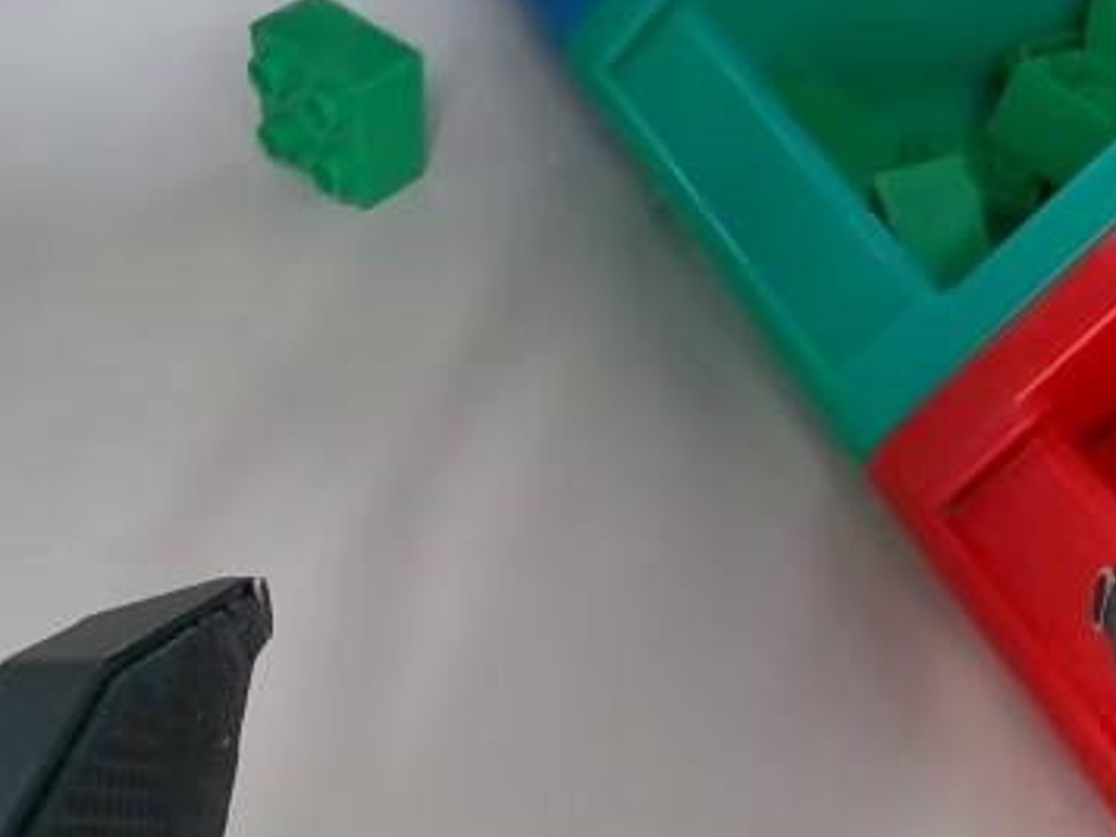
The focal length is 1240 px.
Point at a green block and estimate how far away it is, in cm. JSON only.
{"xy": [340, 83], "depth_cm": 23.8}
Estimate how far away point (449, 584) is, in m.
0.21
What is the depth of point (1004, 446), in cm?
18.7
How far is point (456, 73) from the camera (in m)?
0.29
